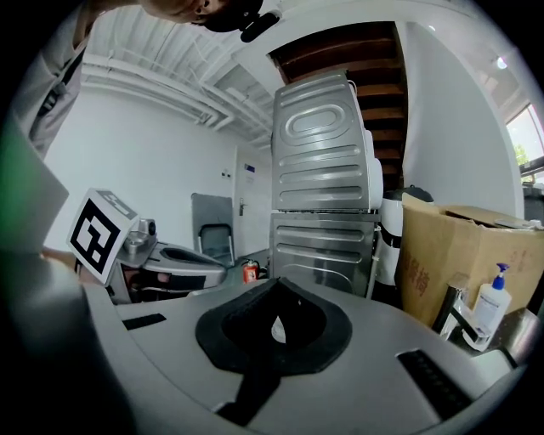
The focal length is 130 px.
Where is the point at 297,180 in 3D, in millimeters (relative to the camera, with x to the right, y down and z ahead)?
(102, -171, 595)

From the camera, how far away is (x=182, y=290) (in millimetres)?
108

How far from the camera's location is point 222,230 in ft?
5.722

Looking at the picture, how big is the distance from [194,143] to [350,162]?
6.439 ft

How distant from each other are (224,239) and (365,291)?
5.752ft

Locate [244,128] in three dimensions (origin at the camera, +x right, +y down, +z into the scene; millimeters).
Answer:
(-597, -1632, 2083)

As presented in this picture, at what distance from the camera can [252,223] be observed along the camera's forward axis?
2525 mm

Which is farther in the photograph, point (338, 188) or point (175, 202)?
point (175, 202)

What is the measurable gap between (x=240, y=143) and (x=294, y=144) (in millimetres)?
2028

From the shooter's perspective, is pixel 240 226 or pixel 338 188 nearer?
pixel 338 188

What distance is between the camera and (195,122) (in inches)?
56.33

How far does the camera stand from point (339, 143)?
0.485 meters

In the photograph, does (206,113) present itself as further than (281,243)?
Yes

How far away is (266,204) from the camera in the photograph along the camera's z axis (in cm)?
288.5

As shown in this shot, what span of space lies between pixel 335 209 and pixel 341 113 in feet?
1.498

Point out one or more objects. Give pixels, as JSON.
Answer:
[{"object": "bottle", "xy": [489, 311]}, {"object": "cardboard box", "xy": [445, 251]}, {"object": "faucet", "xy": [453, 317]}]

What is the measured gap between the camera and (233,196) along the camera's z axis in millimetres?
2134

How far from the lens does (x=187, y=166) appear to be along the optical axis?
145.3cm
